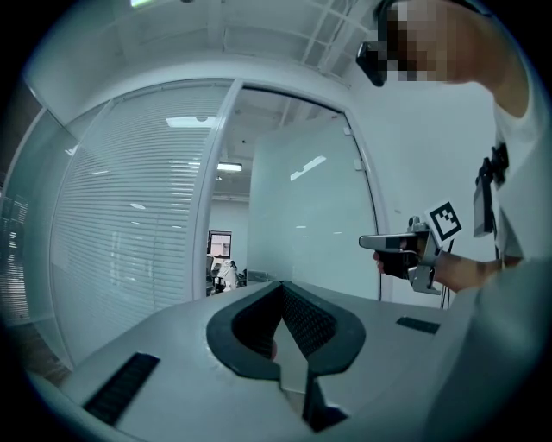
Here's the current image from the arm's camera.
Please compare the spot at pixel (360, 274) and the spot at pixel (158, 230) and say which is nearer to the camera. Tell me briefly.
Closer: the spot at pixel (158, 230)
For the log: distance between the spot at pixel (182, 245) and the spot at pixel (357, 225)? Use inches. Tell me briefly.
~35.6in
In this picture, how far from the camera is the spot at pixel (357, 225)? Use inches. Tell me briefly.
Roughly 28.3in from the viewpoint.
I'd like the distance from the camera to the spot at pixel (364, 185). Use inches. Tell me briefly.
Depth: 30.9in.
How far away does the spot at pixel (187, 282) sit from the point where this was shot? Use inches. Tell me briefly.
About 16.2in.
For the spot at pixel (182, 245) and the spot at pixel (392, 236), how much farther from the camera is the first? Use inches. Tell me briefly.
Around 9.8in, I think.
